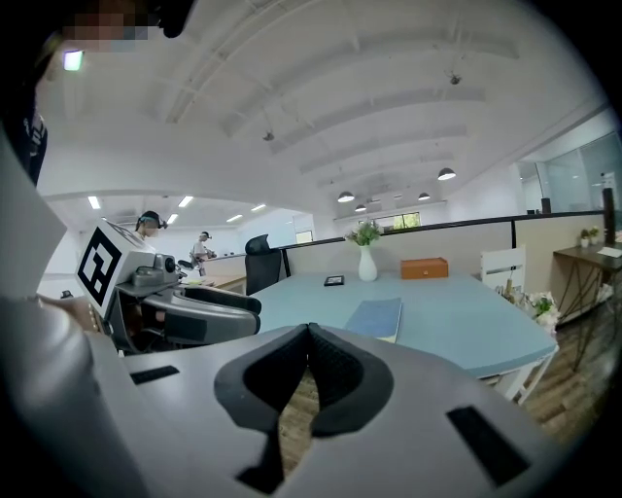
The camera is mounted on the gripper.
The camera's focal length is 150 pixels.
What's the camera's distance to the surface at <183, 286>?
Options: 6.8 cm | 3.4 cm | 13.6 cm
13.6 cm
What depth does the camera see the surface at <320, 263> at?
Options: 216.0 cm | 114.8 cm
114.8 cm
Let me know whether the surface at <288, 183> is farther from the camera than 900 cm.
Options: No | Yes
No
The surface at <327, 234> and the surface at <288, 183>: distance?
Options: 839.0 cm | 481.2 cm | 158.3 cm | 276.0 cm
276.0 cm
